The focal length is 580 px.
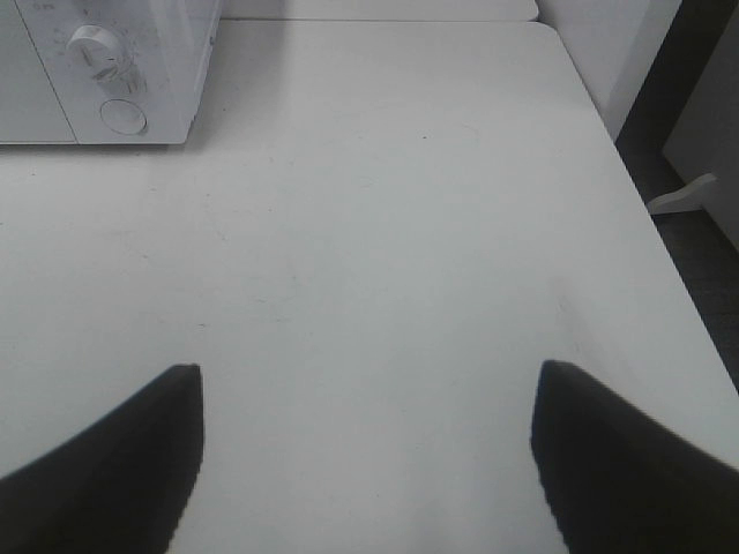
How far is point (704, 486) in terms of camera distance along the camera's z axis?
0.242 feet

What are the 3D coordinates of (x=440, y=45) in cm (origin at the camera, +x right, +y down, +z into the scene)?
(8.1, -23.9, 66.3)

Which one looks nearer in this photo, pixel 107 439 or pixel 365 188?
pixel 107 439

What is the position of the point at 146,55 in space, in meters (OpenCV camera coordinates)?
(-0.170, -0.151, 0.442)

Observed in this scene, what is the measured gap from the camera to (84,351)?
39.7 centimetres

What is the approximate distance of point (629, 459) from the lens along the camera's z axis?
8.4cm

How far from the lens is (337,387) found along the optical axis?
1.257 ft

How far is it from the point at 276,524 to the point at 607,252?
1.058 ft

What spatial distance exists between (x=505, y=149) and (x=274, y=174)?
219mm

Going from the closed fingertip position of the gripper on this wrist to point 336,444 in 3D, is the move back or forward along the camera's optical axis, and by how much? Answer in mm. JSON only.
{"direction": "forward", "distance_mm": 239}

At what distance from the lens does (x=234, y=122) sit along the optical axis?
55.9 centimetres

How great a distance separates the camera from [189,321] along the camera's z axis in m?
0.414

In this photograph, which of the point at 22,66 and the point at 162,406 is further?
the point at 22,66

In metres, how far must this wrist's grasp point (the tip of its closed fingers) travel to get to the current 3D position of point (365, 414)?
0.261

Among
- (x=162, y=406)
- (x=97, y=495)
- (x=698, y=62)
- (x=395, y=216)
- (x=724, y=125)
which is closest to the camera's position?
(x=97, y=495)

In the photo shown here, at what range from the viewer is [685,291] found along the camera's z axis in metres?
0.448

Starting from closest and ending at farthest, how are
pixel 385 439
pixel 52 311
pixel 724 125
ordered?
1. pixel 385 439
2. pixel 52 311
3. pixel 724 125

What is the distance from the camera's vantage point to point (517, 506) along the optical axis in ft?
1.113

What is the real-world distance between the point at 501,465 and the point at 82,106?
41.9cm

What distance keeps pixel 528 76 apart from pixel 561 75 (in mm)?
37

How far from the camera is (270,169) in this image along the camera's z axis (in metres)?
0.519

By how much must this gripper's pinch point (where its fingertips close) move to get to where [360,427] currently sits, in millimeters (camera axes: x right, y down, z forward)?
(-6, 79, 246)

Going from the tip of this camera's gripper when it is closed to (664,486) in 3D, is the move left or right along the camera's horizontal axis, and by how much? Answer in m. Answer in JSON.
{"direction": "right", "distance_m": 0.038}

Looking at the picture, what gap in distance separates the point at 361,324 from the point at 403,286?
47 mm

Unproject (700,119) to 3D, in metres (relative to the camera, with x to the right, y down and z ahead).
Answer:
(0.784, -0.320, 1.381)

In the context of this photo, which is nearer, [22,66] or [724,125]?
[22,66]

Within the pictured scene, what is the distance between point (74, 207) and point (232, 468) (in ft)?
0.879
